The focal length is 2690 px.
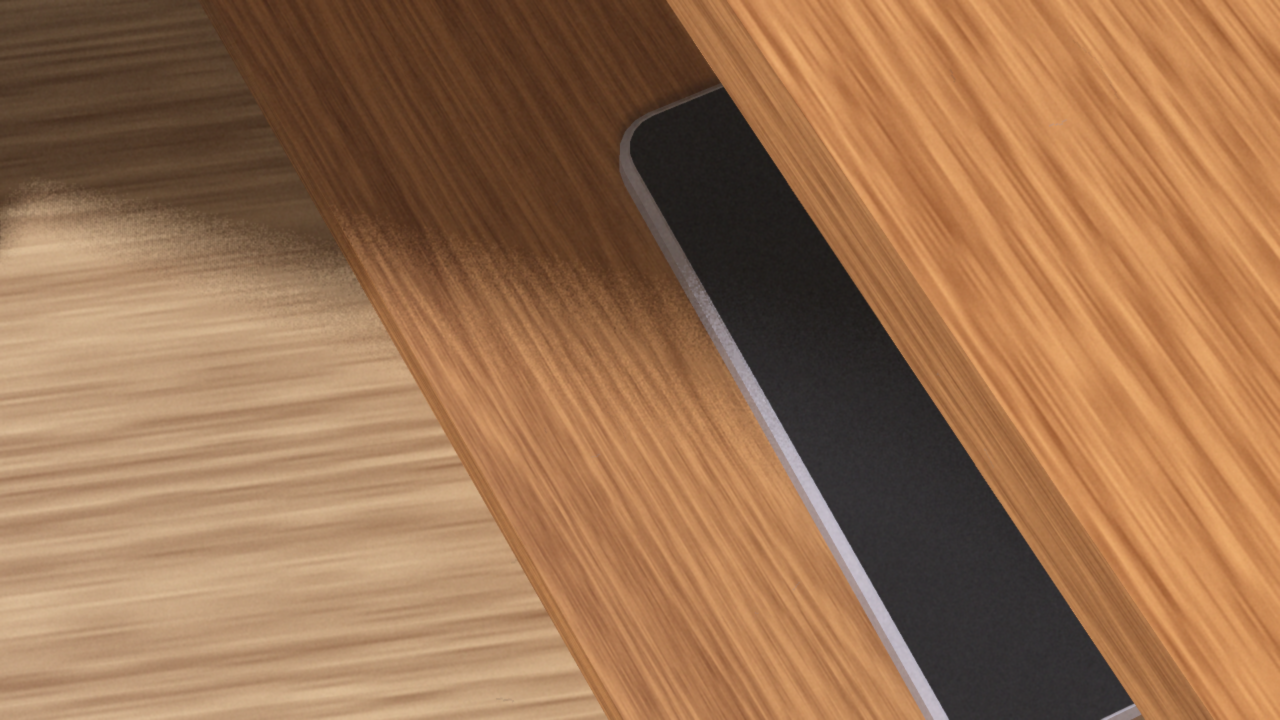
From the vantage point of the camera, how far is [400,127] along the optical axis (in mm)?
543

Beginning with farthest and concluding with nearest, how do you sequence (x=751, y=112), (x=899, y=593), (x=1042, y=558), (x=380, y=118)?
(x=380, y=118)
(x=899, y=593)
(x=751, y=112)
(x=1042, y=558)

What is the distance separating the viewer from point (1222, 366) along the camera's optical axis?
241 mm

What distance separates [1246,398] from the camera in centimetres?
23.9

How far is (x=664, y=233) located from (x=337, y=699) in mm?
110

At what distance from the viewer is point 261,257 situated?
54.6 centimetres

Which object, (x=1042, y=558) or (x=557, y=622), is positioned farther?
(x=557, y=622)

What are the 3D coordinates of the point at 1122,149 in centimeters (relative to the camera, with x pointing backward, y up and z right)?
(-25.1, 2.0, 4.5)

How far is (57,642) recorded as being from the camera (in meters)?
0.507

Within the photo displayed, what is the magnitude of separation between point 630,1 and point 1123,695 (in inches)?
7.04

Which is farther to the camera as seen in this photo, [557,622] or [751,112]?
[557,622]

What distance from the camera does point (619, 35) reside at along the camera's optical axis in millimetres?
554

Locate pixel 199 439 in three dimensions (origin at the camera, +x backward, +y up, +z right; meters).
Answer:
(-0.527, -0.016, -0.086)

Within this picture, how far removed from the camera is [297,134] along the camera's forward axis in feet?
1.779

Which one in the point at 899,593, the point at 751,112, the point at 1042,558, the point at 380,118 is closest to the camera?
the point at 1042,558

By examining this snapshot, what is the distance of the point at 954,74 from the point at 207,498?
0.965ft

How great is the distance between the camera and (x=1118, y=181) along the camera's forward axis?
0.819ft

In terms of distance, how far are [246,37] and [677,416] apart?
0.123 meters

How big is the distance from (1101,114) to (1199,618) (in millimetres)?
51

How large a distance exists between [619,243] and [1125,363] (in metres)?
0.295

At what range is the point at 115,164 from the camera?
555 mm

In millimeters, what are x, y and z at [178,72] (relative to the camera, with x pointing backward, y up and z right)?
(-566, 61, -97)
